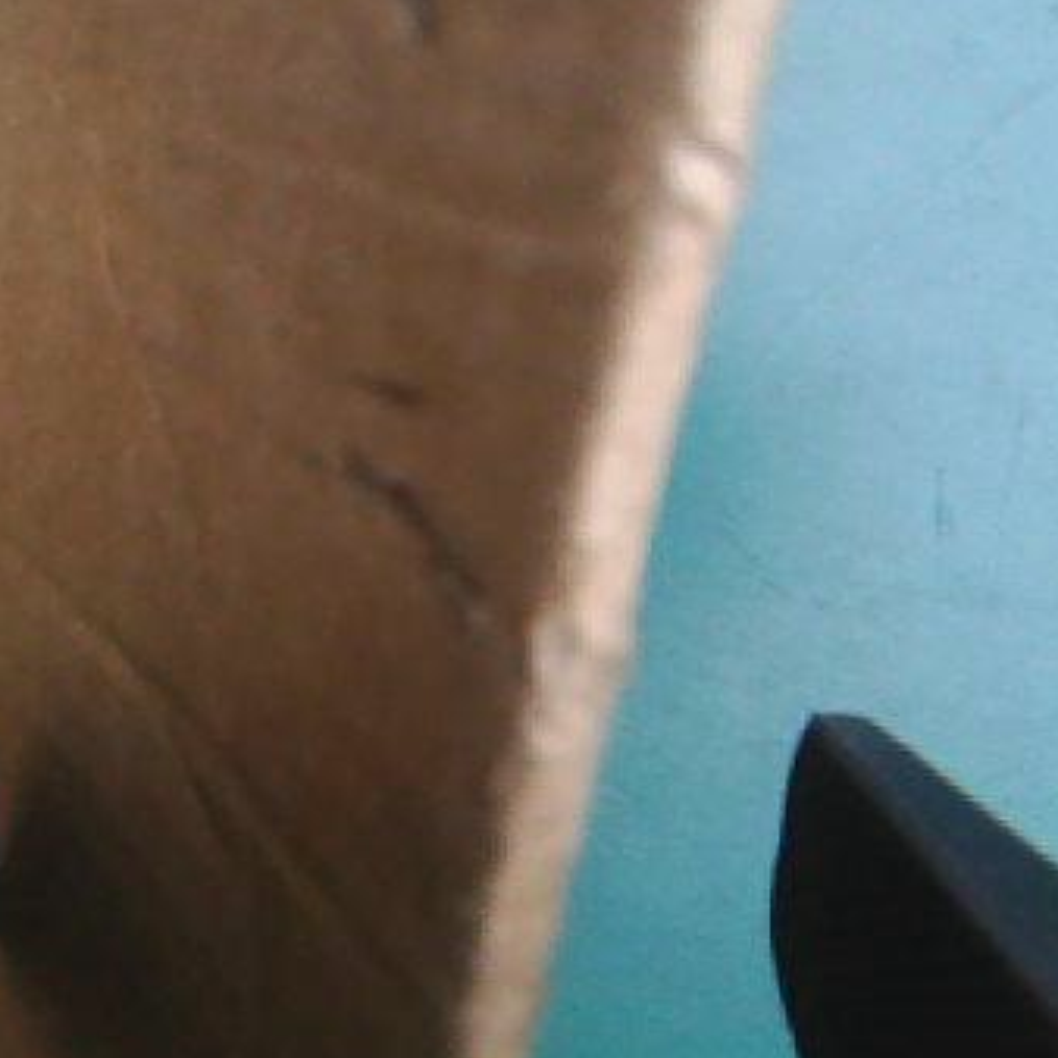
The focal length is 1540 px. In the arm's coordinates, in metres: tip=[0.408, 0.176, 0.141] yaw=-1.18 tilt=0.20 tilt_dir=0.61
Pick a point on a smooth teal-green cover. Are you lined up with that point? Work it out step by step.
Smooth teal-green cover: at (1022, 486)
Where the gripper would land: (386, 819)
Offset right in the image ≈ 0.066 m
Offset up in the image ≈ 0.018 m
Image right, in the arm's axes = (cos(yaw), sin(yaw)) = (cos(-1.18), sin(-1.18)) = (0.381, -0.925)
Image up, in the arm's axes = (-sin(yaw), cos(yaw)) = (0.925, 0.381)
Move = offset right × image right + offset up × image up = 0.066 × (0.381, -0.925) + 0.018 × (0.925, 0.381) = (0.042, -0.054) m
New position = tip + move = (0.408, 0.176) + (0.042, -0.054) = (0.450, 0.122) m
Distance to move = √(0.042² + (-0.054)²) = 0.068 m
Lined up (within 0.02 m)? 0.068 ≥ 0.02, so no
